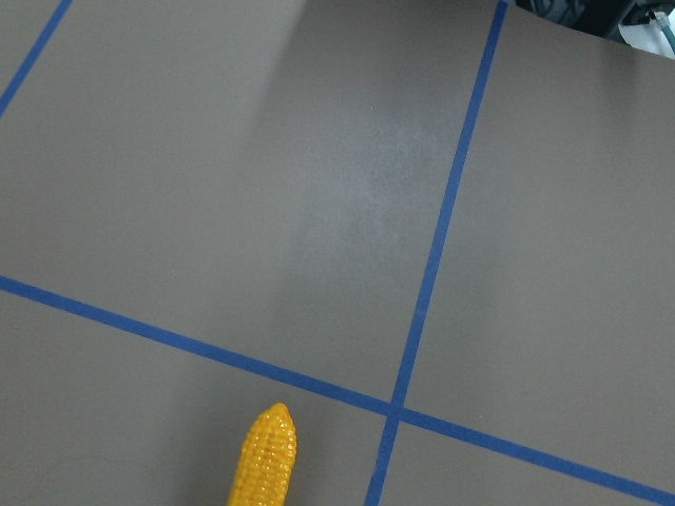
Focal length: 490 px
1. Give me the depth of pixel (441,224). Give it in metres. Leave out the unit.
0.417
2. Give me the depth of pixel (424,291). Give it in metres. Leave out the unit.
0.400
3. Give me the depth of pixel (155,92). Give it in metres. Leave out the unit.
0.438
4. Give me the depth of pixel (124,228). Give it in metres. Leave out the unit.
0.401
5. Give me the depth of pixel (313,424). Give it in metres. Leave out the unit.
0.365
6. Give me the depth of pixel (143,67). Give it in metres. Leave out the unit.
0.445
